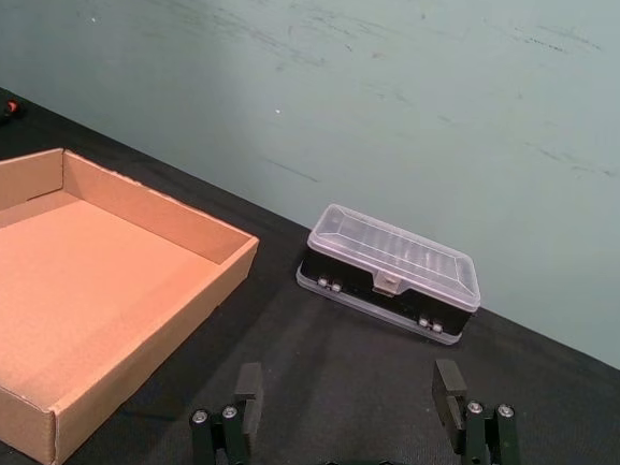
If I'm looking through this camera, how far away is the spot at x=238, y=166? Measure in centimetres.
79.9cm
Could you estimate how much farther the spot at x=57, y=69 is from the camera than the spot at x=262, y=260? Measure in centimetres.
47.4cm
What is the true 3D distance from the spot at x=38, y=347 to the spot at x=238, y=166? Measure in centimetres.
58.8cm
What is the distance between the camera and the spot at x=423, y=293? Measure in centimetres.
35.6cm
